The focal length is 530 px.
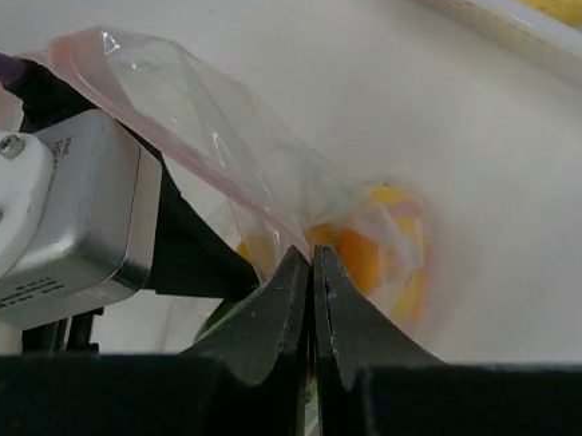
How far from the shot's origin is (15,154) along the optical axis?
0.389ft

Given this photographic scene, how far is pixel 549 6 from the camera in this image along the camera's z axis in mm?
312

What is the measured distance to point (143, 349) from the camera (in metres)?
0.40

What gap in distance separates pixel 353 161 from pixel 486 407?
365 millimetres

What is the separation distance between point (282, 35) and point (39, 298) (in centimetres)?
35.3

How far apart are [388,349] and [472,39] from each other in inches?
14.53

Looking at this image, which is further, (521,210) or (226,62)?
(226,62)

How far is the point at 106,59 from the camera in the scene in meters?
0.13

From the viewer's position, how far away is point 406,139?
386mm

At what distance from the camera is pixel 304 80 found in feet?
1.35

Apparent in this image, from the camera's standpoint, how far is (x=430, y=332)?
14.04 inches

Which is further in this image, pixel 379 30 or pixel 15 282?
pixel 379 30

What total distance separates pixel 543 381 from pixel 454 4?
1.214ft

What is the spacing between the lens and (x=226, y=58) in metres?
0.43

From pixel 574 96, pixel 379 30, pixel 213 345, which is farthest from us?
pixel 379 30

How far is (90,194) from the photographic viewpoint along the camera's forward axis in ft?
0.37

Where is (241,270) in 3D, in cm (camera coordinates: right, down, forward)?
(-2.4, 2.5, 26.0)

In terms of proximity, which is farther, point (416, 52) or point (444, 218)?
point (416, 52)

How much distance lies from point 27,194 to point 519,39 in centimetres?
33.4

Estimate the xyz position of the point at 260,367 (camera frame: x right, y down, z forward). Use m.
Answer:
(-0.004, 0.020, 0.071)

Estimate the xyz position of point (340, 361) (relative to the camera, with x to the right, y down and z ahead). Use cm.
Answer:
(0.7, 2.0, 7.5)

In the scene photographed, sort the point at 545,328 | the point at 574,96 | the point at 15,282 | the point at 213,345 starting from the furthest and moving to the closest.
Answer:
the point at 574,96
the point at 545,328
the point at 15,282
the point at 213,345

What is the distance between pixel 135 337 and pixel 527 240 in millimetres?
291
